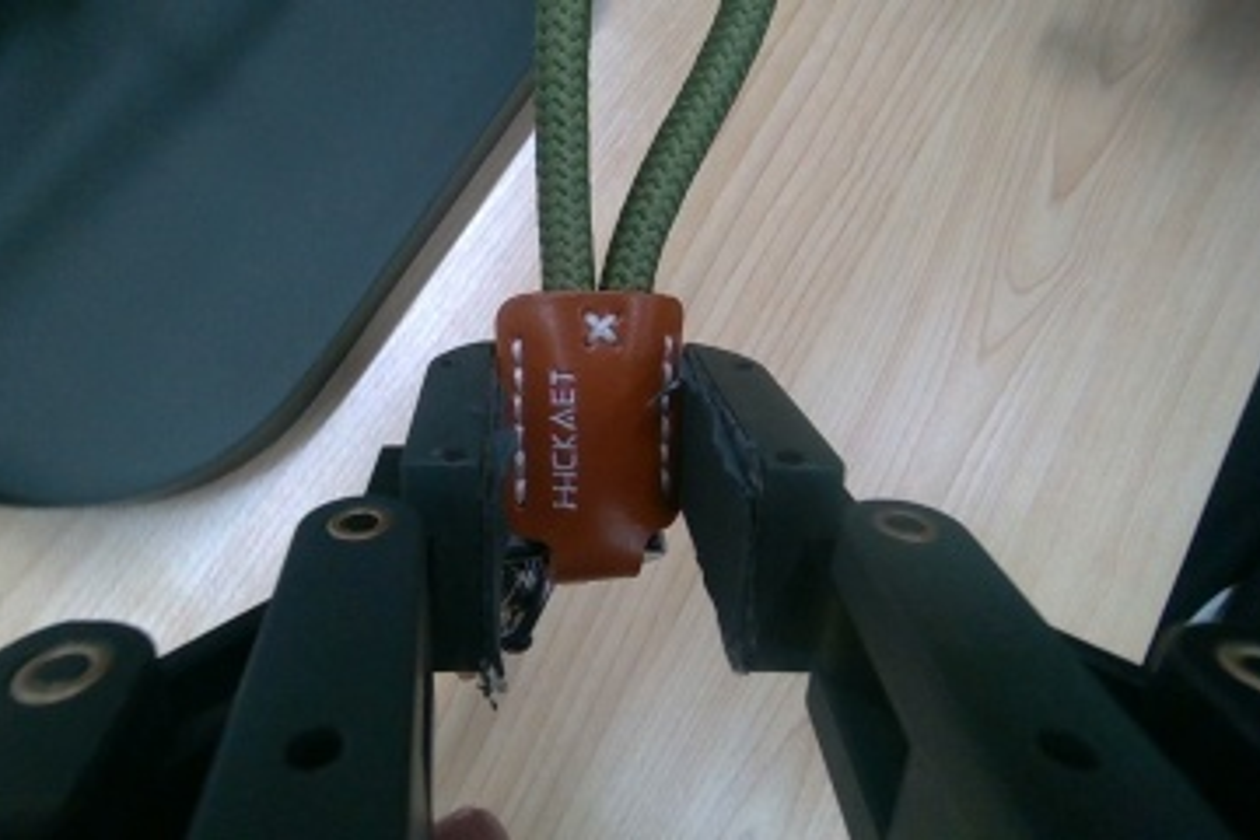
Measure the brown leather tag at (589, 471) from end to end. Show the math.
True size ≈ 3.7 cm
Edge pixels: (589, 295), (589, 579)
Apparent size = 579 − 295 = 284 px
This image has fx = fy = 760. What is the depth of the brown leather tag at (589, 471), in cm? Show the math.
Depth = focal length × true size ÷ apparent size = 760 × 3.7 ÷ 284 = 9.9 cm
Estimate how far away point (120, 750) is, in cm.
5.4
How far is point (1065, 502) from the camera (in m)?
0.265
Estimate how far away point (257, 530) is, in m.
0.225
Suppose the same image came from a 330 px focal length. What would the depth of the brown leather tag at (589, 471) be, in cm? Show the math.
Depth = focal length × true size ÷ apparent size = 330 × 3.7 ÷ 284 = 4.3 cm
